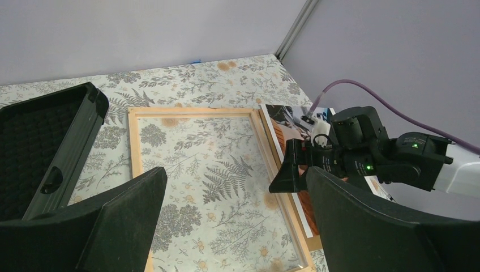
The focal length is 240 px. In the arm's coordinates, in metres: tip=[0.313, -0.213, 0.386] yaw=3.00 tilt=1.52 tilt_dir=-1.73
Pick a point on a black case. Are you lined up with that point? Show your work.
Black case: pixel (79, 141)
Spot straight below the gripper: (164, 267)
Error right in the image ~ -0.154 m
Error up in the image ~ 0.116 m
Image right, in the arm's axes = (cos(yaw), sin(yaw)) = (cos(3.00), sin(3.00)) = (-0.990, 0.141)
Image up, in the arm's axes = (-sin(yaw), cos(yaw)) = (-0.141, -0.990)
Move = error right * image right + error up * image up = -0.154 * (-0.990, 0.141) + 0.116 * (-0.141, -0.990) = (0.136, -0.137) m
Target = tip + move = (0.313, -0.213) + (0.136, -0.137) = (0.449, -0.350) m
Length of the move = sqrt(0.136**2 + (-0.137)**2) = 0.193 m
Lined up (within 0.02 m)? 0.193 >= 0.02, so no
